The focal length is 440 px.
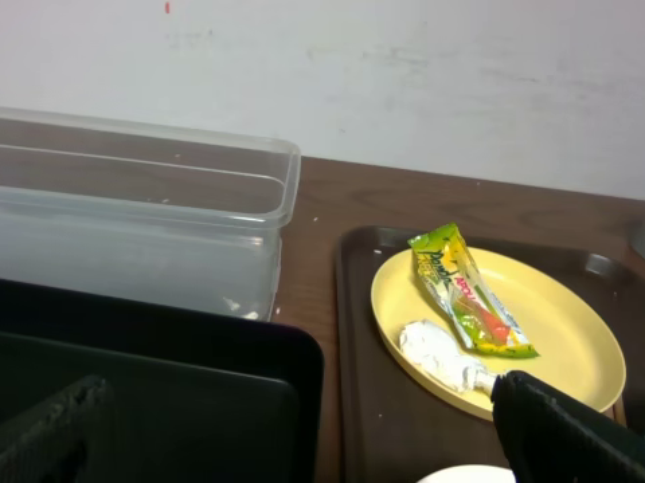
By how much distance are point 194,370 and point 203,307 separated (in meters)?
0.05

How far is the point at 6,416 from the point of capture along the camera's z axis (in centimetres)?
23.5

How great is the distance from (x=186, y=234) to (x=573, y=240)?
17.24 inches

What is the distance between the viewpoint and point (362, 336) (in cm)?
33.0

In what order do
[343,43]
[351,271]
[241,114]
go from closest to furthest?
[351,271], [343,43], [241,114]

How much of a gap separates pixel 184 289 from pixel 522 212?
423 mm

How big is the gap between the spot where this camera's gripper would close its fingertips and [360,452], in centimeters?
18.1

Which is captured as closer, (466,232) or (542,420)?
(542,420)

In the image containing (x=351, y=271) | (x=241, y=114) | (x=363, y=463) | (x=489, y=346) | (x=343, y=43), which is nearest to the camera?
(x=363, y=463)

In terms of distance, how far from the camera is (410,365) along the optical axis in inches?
11.46

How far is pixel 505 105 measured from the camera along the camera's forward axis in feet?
1.84

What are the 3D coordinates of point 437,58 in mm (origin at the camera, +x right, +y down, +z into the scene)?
(137, -220, 530)

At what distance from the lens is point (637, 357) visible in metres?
0.35

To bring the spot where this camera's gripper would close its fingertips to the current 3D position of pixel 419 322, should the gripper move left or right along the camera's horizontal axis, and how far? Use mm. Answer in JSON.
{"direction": "right", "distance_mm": 74}

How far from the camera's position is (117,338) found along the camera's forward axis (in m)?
0.28

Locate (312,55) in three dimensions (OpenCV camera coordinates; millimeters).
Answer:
(-13, -225, 528)

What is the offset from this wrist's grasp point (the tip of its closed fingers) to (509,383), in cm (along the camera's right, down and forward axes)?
(4.5, -0.4, -0.3)

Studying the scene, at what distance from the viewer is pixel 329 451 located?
0.25 m

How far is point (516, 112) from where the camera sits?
56.5cm

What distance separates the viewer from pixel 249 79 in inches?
21.38

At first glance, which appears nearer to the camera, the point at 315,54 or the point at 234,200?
the point at 234,200

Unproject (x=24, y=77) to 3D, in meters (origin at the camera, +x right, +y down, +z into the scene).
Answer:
(-0.384, -0.212, 0.540)

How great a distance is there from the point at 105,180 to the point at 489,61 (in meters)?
0.46

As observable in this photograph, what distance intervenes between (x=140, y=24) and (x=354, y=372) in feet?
1.54

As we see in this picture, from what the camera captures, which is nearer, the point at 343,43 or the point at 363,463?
the point at 363,463

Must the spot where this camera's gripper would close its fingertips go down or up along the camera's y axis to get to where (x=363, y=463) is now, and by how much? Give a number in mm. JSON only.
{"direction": "down", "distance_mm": 91}

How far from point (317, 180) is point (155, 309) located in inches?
12.36
